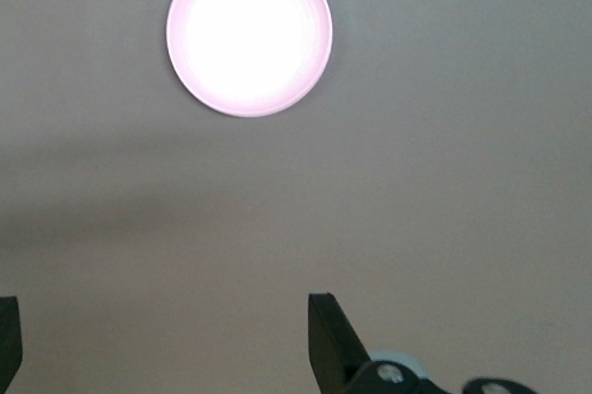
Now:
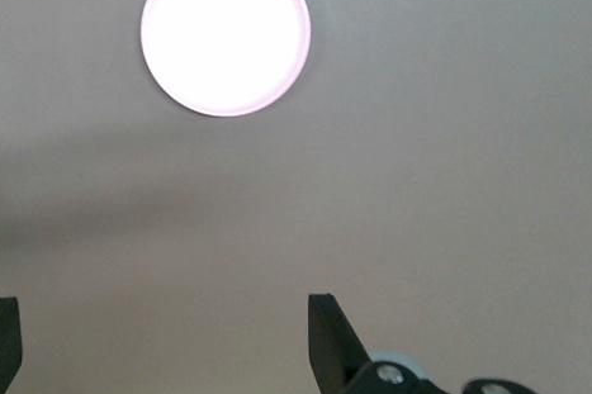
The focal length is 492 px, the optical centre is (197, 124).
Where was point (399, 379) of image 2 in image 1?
on the gripper
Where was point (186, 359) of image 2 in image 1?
[189, 356]
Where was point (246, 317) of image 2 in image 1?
[251, 317]
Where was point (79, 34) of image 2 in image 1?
[104, 26]
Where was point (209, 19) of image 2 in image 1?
[234, 19]
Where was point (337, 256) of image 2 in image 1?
[345, 261]
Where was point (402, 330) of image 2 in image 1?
[404, 338]
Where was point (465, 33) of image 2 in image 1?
[483, 48]
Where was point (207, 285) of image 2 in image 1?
[214, 283]
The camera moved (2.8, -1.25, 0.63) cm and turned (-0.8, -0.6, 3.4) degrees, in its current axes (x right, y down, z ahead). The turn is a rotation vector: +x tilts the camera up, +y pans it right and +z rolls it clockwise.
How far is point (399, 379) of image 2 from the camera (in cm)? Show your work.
Same point in image 1: it moves with the camera, so can't triangulate
Depth ≈ 10.1 cm
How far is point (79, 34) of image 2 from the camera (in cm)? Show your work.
Same point in image 1: (104, 26)
Lens distortion: small
Corrected for the turn = (104, 26) rotated by (0.8, 0.6, -3.4) degrees = (103, 25)
Shift in x = 103 − 79 = 24 px
Pixels from centre = 103 − 197 = -94 px
Depth = (focal length × move right − pixels from centre × move ahead) ÷ shift = (492 × 2.8 − (-94) × 0.63) ÷ 24 = (1377.6 − (-59.22)) ÷ 24 = 1436.82 ÷ 24 = 59.9 cm
